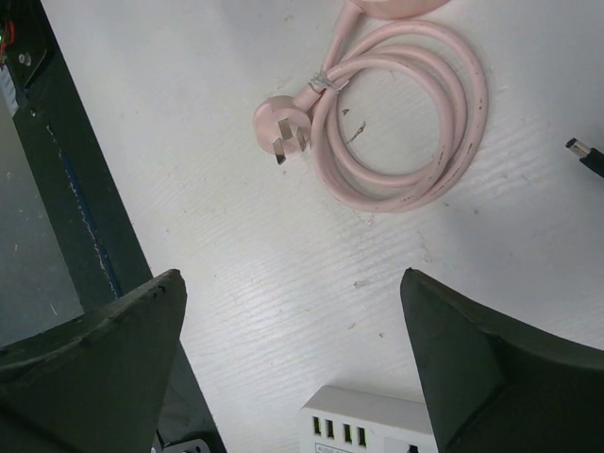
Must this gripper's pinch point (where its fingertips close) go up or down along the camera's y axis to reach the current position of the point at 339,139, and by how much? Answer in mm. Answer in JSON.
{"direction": "up", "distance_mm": 75}

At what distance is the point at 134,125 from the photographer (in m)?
0.365

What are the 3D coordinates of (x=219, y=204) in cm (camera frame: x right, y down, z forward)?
(-6.6, -1.8, 32.2)

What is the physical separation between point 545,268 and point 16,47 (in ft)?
1.802

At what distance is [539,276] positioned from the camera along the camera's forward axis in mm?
215

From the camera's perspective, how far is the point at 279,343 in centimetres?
30.7

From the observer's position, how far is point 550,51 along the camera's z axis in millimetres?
202

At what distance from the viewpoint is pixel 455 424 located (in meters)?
0.100

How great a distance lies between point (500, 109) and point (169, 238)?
0.897 ft

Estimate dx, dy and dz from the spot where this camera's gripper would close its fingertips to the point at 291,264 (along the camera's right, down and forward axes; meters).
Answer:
(-0.005, 0.010, 0.144)

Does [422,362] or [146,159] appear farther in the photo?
[146,159]

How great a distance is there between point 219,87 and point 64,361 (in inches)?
10.75

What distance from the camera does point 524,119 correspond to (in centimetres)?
21.0

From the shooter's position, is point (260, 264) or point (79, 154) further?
point (79, 154)

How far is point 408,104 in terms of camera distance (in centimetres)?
23.9

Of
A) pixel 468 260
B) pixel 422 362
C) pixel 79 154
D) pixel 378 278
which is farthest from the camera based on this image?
pixel 79 154

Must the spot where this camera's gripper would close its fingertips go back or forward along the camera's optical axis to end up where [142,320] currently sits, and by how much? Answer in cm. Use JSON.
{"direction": "back", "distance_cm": 4.4}

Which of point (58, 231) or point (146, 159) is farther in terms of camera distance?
point (58, 231)

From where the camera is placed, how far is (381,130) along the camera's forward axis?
0.249 m

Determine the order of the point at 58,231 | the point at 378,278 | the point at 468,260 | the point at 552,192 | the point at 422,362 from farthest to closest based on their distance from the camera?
the point at 58,231 → the point at 378,278 → the point at 468,260 → the point at 552,192 → the point at 422,362

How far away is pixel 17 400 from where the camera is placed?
60 mm

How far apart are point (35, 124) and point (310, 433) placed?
437 millimetres

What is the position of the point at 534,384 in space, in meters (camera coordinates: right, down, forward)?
(0.039, 0.026, 0.067)

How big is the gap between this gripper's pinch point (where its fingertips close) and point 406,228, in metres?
0.121

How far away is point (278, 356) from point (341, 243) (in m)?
0.105

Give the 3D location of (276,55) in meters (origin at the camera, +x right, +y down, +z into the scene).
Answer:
(-0.018, -0.120, 0.282)

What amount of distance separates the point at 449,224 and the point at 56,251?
0.430 metres
